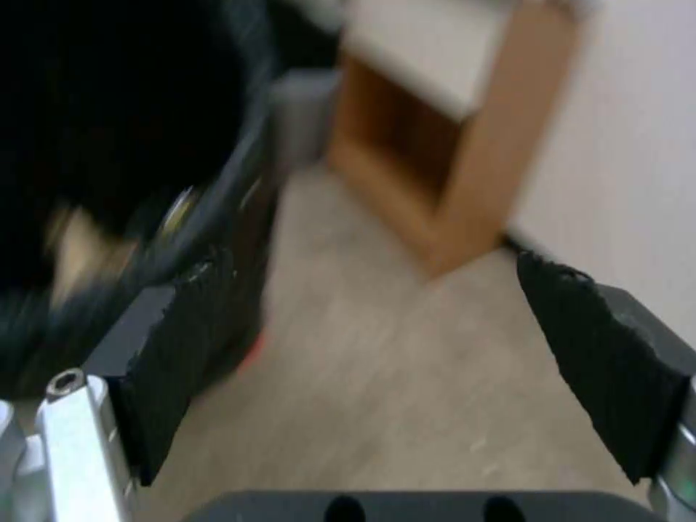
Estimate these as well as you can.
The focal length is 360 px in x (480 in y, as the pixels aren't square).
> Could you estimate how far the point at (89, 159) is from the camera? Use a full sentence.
The depth at the point at (89, 159) is 34.3 cm.
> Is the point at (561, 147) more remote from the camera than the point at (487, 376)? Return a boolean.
True
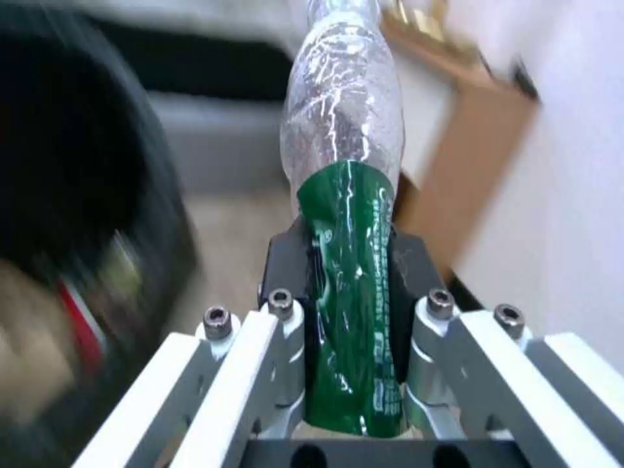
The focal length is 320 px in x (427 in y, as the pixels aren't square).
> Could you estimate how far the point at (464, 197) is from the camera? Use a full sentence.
The depth at the point at (464, 197) is 73.9 cm.
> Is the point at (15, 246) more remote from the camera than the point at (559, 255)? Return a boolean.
False
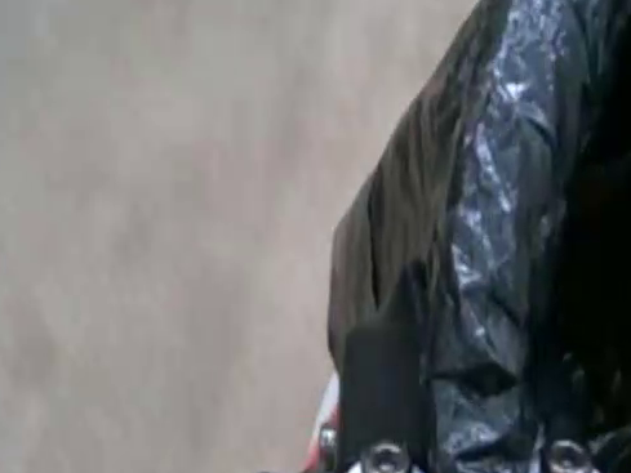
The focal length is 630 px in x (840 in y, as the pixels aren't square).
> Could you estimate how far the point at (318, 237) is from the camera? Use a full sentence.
The depth at the point at (318, 237) is 49.4 cm.
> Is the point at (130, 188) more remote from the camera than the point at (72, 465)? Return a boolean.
True
